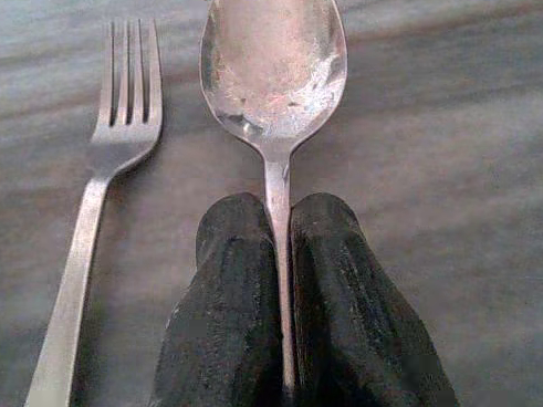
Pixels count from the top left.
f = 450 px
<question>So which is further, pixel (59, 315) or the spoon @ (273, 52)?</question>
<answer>the spoon @ (273, 52)</answer>
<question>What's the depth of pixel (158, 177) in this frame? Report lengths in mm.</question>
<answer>123 millimetres</answer>
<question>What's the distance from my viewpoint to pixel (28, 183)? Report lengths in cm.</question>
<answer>12.7 centimetres</answer>
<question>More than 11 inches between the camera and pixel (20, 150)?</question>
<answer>no</answer>
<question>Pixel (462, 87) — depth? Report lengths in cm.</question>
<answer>13.0 centimetres</answer>
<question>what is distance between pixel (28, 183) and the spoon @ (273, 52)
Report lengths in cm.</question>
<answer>8.1 centimetres</answer>
